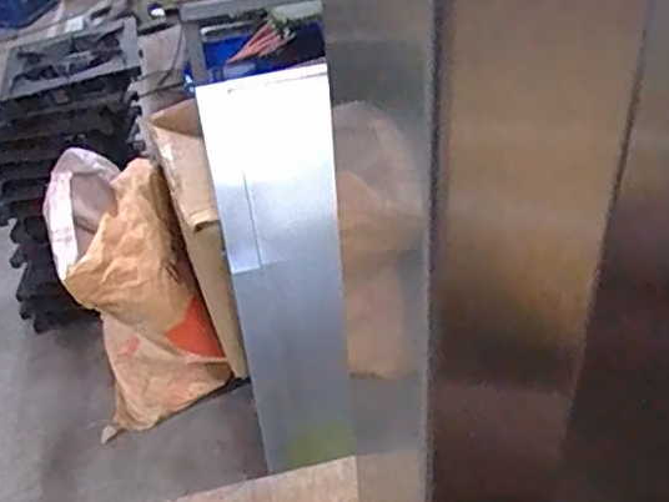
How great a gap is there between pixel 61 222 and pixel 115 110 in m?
0.319

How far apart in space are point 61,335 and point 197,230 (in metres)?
0.795

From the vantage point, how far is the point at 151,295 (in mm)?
1311

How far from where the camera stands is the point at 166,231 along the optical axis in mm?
1379

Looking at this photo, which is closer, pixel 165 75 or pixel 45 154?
pixel 45 154

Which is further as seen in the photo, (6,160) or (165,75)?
(165,75)

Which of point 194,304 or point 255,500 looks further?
point 194,304

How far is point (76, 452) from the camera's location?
1541mm

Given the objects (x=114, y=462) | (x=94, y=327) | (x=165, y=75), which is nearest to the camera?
(x=114, y=462)

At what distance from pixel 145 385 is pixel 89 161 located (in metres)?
0.476

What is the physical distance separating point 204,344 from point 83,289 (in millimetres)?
266

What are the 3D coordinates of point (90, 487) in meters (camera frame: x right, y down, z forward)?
(-0.478, 0.463, 1.484)

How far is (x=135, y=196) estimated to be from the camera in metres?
1.363

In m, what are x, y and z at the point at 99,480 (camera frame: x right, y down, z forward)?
(-0.465, 0.453, 1.499)

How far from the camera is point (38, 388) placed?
1685 mm

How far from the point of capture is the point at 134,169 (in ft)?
4.628

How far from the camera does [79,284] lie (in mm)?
1218

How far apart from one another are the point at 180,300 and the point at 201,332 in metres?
0.077

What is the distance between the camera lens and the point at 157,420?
158.8 cm

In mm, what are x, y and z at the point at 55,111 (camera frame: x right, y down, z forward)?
(-554, -276, 1505)

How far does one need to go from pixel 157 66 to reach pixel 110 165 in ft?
4.637

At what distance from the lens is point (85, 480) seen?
1.495 metres

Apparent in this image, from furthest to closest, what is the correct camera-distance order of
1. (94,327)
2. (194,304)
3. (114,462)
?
1. (94,327)
2. (114,462)
3. (194,304)
